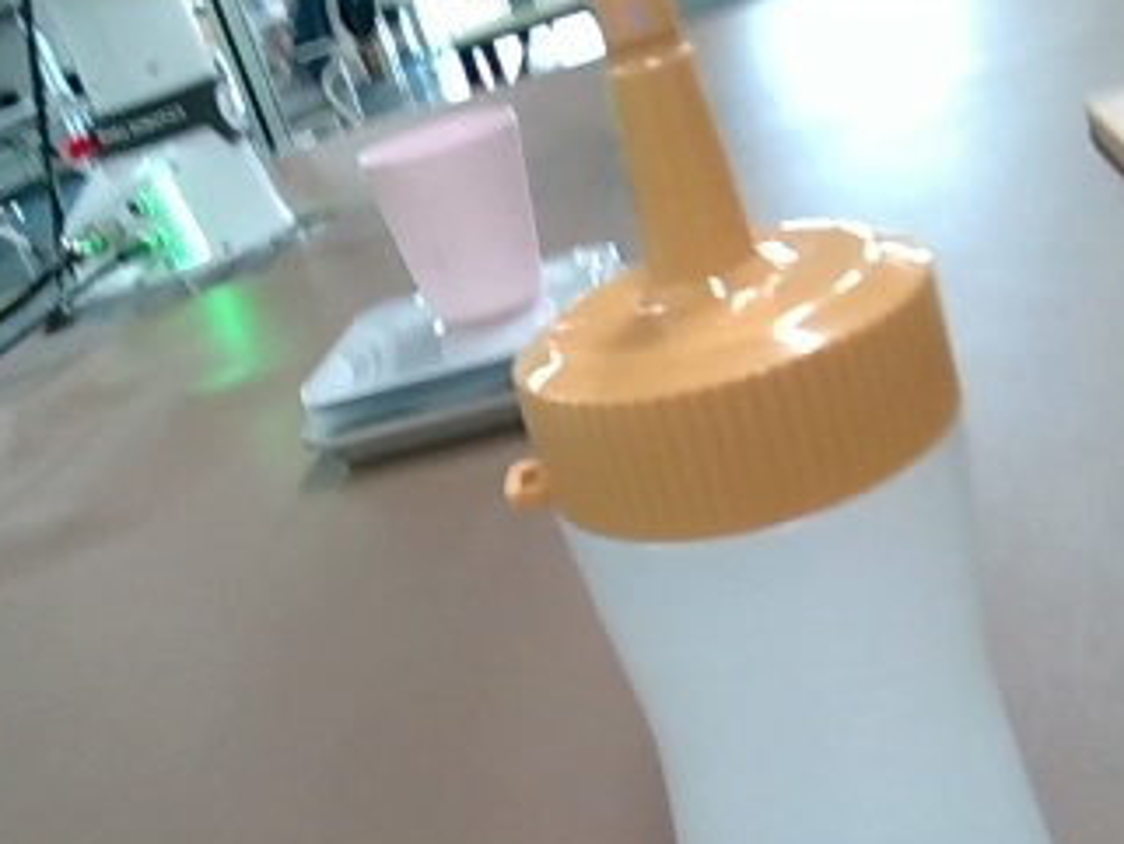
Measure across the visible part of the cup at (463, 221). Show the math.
Real span ≈ 6.4 cm
Opposite edges: (397, 244), (529, 199)
Span in pixels = √((529 − 397)² + (244 − 199)²) = 139 px
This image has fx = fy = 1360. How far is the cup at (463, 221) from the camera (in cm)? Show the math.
Distance from the camera = focal length × real span / span in pixels = 1360 × 6.4 / 139 = 62.6 cm
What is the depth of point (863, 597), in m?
0.156
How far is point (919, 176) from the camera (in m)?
0.778
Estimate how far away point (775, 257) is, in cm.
15.8
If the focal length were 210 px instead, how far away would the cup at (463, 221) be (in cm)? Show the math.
Distance from the camera = focal length × real span / span in pixels = 210 × 6.4 / 139 = 9.7 cm
